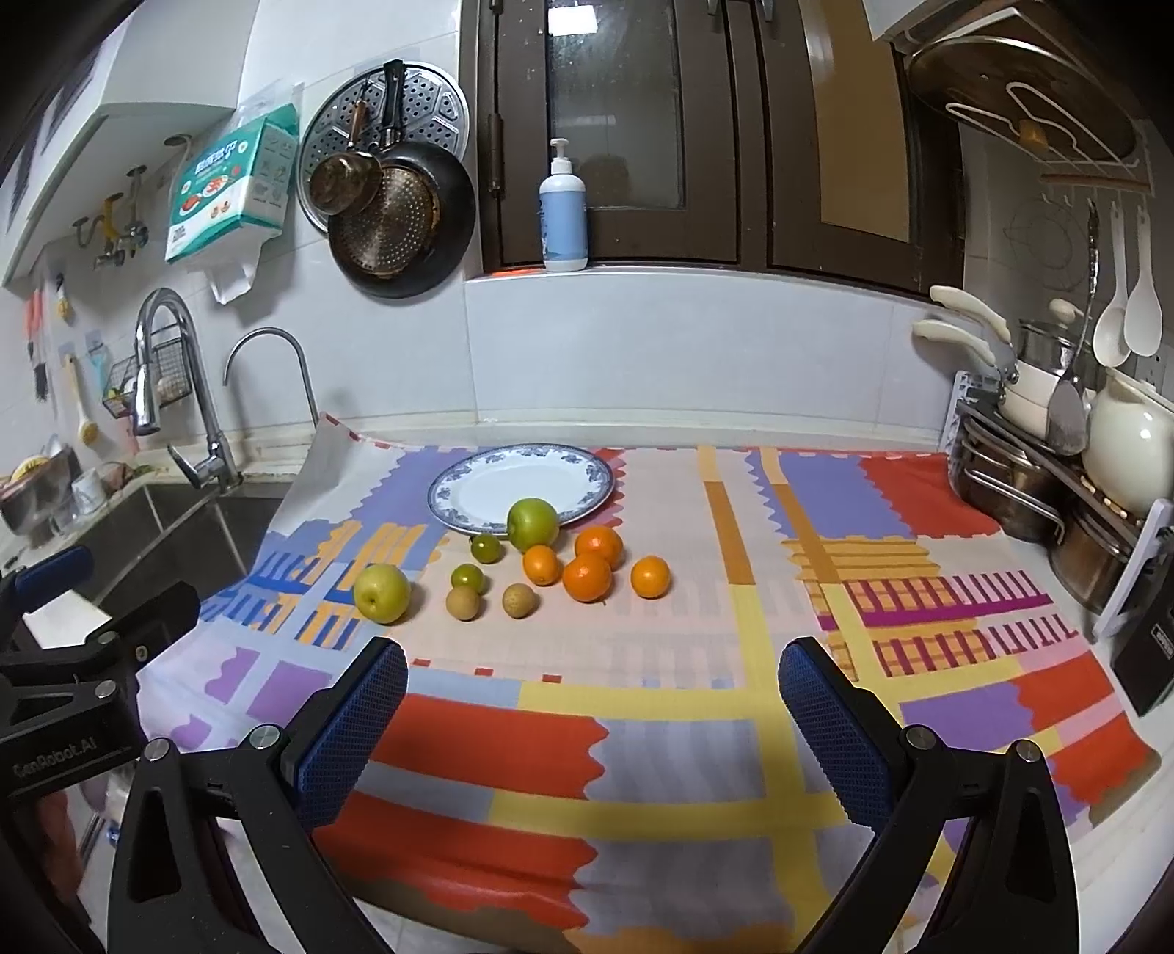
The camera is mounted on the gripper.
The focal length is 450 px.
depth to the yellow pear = 32.6 cm
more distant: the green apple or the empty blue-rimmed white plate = The empty blue-rimmed white plate
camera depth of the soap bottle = 48.1 cm
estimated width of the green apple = 4.7 cm
